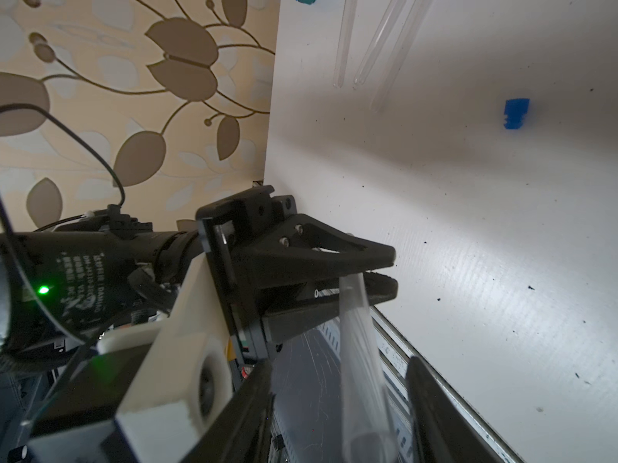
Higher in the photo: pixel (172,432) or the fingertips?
the fingertips
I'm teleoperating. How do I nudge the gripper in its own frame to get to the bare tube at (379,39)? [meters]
right by 0.05 m / up by 0.14 m / forward by 0.32 m
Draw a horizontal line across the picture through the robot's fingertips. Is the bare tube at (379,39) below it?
no
